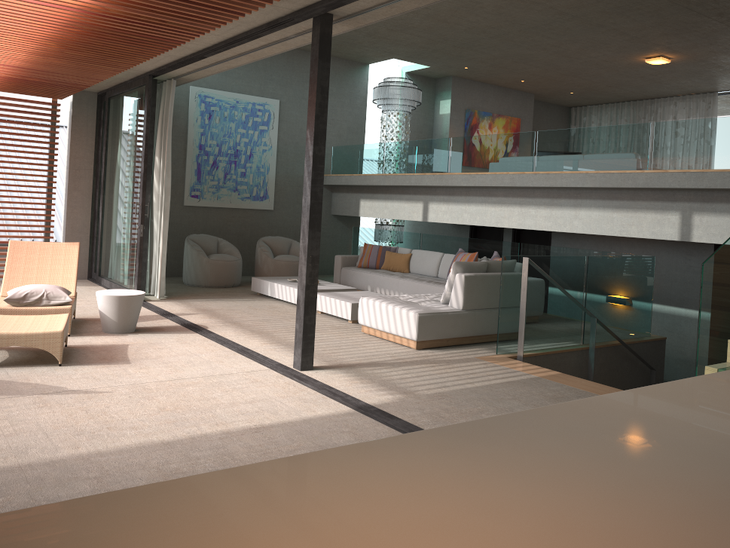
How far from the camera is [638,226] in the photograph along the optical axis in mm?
7814

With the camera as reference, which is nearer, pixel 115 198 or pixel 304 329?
pixel 304 329

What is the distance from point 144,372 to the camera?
5.30 m

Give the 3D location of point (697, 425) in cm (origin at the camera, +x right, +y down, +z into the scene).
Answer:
(78, 35, 160)

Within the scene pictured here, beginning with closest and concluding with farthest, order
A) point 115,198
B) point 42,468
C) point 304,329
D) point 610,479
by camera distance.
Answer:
point 610,479 → point 42,468 → point 304,329 → point 115,198

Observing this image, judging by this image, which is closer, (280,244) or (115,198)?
(115,198)

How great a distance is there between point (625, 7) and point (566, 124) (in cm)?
848

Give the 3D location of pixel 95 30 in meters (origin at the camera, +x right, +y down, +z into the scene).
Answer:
(-2.34, -2.11, 5.61)

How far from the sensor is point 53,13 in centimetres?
511

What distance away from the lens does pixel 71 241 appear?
10388 mm

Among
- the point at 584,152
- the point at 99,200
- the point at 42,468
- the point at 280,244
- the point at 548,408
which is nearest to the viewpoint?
the point at 548,408

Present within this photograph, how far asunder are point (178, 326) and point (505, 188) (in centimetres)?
493

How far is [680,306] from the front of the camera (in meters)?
9.17

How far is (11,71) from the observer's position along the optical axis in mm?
7821

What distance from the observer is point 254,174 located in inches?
474

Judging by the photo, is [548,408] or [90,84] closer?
[548,408]

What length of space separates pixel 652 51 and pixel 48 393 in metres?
10.6

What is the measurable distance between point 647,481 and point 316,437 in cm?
301

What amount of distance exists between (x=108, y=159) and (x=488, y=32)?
6223 mm

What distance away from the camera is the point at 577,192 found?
8.48 m

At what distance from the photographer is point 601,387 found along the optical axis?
5.59 meters

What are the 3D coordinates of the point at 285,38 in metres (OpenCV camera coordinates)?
(-0.76, -2.24, 6.19)

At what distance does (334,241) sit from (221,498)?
1225cm
